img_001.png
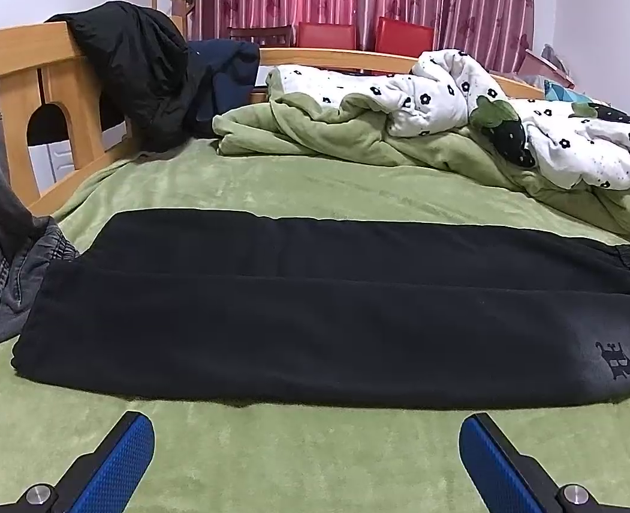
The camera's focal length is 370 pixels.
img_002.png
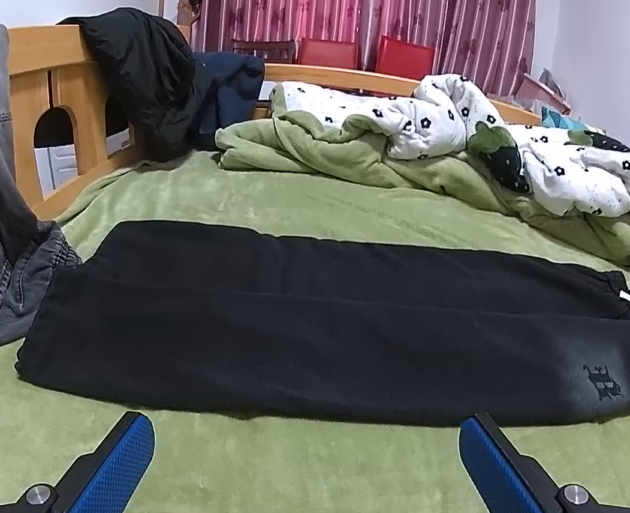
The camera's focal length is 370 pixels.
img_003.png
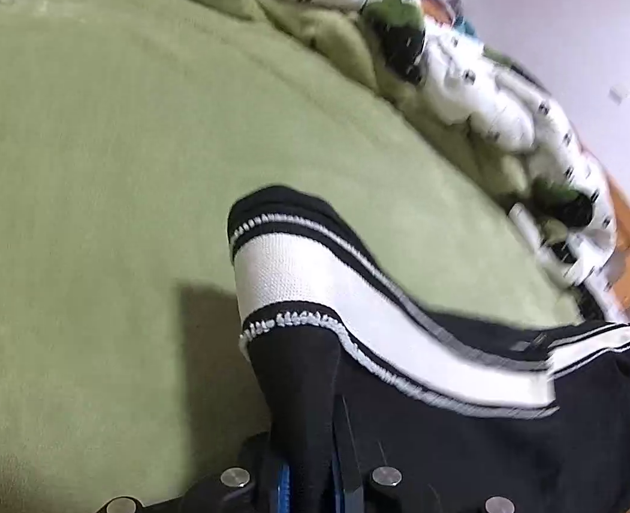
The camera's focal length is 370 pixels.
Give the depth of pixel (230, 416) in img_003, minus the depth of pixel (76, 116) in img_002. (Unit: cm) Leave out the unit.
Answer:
-47.6
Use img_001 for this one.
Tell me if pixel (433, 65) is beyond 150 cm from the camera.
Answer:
no
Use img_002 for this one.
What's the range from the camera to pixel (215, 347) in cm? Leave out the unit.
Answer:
34.8
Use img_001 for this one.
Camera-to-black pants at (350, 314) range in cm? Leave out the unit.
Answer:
37.0
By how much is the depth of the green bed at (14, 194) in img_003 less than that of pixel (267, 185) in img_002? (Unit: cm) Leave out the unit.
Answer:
66.1
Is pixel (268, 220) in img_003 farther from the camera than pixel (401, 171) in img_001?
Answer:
no
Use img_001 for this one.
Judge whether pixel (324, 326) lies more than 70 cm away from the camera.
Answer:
no
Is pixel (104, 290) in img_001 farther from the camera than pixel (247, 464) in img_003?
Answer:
yes
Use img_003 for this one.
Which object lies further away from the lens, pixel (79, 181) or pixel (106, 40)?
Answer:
pixel (106, 40)
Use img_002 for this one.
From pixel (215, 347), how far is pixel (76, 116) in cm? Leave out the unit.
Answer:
62.0
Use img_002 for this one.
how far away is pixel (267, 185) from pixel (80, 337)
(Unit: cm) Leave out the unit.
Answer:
54.6
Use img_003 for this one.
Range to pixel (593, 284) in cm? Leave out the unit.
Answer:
96.3
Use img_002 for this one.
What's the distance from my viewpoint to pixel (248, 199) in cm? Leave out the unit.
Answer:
72.5
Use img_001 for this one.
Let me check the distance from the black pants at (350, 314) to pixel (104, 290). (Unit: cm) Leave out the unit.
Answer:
27.5
